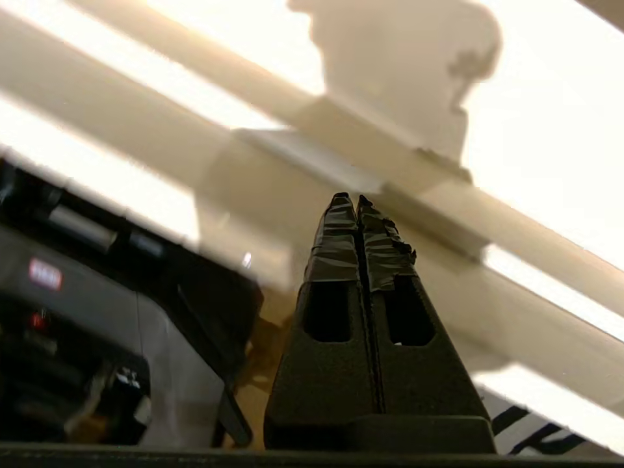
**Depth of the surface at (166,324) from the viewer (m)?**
0.436

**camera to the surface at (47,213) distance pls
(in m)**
0.444

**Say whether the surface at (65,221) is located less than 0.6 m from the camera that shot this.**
yes

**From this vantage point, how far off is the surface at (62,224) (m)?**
0.447

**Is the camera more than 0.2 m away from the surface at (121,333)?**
yes

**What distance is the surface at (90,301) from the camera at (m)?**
0.434

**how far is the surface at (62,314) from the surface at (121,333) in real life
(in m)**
0.065

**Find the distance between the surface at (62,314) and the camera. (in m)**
0.444

